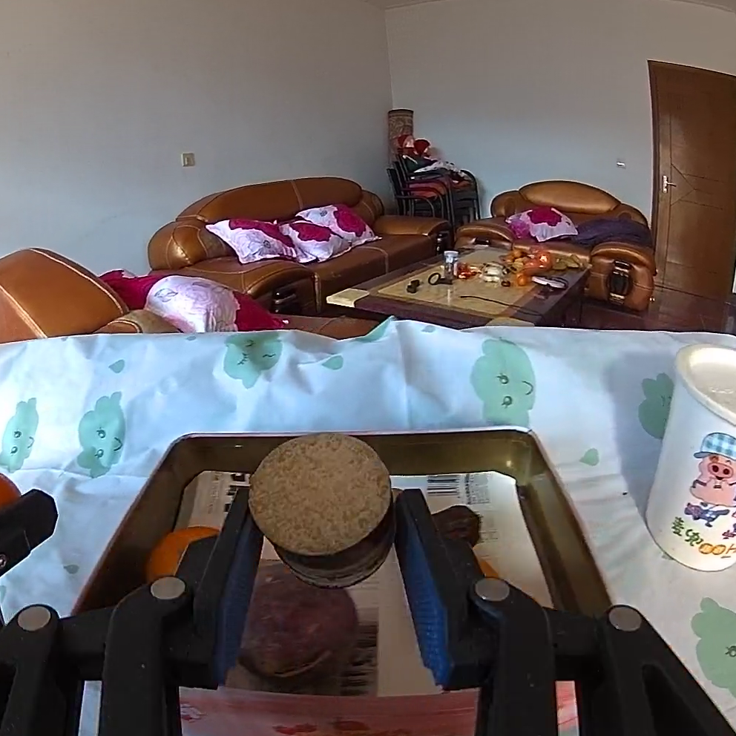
To check whether a tray fits between them, you run a ruler from the short cork-topped cylinder @ <321, 497> toward the orange @ <165, 558>. Which way in the picture does it point, right or left?
1) left
2) right
1)
Suppose someone mistakenly exchanged the positions of the short cork-topped cylinder @ <321, 497> and the orange @ <165, 558>. Would the short cork-topped cylinder @ <321, 497> end up on the left or right of the orange @ <165, 558> from this camera's view?
1) right
2) left
2)
